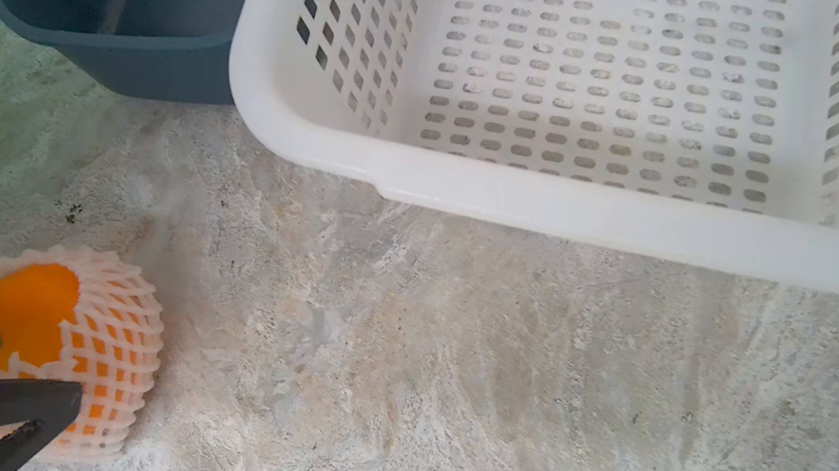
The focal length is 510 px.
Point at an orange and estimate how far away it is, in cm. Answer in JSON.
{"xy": [17, 311], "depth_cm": 22.1}
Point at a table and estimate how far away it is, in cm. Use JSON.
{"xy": [424, 380], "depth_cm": 24.6}
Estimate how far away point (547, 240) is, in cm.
25.5
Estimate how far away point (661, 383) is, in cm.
23.3
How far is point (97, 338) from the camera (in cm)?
22.7
